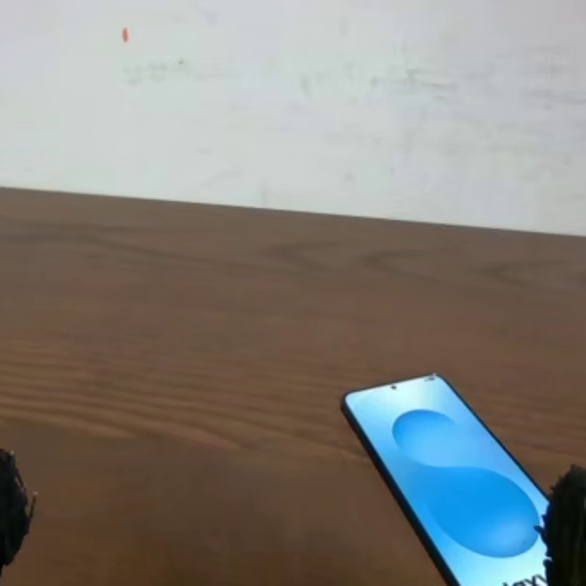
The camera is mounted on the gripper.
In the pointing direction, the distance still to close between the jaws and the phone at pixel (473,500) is 14.3 cm.
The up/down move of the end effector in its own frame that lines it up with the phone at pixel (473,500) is 14.2 cm down.
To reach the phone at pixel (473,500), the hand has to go right.
